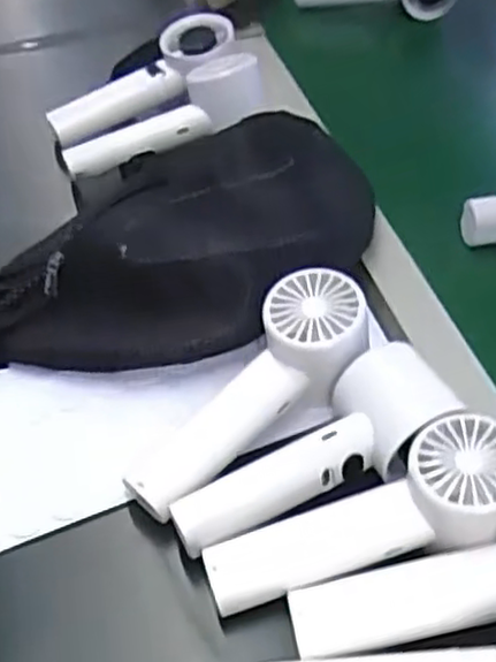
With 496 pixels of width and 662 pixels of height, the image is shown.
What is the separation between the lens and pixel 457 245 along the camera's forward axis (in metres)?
0.56

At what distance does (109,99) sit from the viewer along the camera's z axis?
2.117ft

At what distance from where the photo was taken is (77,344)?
47.1 cm

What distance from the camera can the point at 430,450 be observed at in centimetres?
36.8

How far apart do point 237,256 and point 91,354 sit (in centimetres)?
10.3

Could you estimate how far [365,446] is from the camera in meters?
0.39

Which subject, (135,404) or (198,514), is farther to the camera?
(135,404)

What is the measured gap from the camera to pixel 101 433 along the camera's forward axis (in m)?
0.43

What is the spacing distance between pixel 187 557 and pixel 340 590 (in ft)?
0.26

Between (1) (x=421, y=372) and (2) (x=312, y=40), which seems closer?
(1) (x=421, y=372)

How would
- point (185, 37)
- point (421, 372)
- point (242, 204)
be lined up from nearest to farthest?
point (421, 372)
point (242, 204)
point (185, 37)

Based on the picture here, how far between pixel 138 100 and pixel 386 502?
0.40 metres

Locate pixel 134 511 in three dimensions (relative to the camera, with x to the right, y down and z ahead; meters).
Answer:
(-0.058, 0.094, 0.414)

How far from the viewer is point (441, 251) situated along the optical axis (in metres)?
0.56

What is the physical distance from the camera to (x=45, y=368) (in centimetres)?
47.4

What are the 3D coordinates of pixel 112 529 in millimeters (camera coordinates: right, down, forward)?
(-69, 102, 411)

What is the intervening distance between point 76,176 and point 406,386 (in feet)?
0.99

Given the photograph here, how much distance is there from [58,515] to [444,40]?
631mm

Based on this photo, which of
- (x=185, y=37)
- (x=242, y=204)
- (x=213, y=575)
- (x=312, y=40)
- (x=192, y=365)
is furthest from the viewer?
(x=312, y=40)

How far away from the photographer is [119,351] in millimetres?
466

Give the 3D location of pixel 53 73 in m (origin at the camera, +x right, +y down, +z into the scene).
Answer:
(-0.181, -0.240, 0.783)

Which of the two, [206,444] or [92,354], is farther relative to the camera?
[92,354]

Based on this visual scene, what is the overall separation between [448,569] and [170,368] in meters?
0.19
